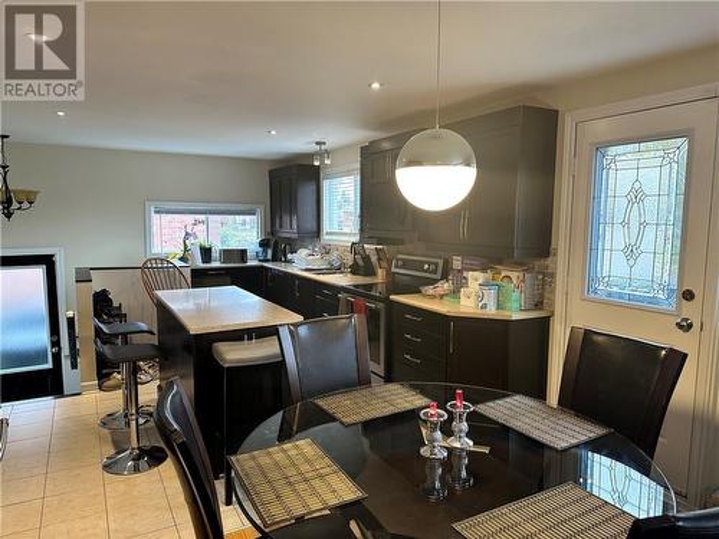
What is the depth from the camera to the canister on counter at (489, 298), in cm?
313.1
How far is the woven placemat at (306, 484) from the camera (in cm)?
125.7
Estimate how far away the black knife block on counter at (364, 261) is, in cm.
491.0
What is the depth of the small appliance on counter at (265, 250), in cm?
682.4
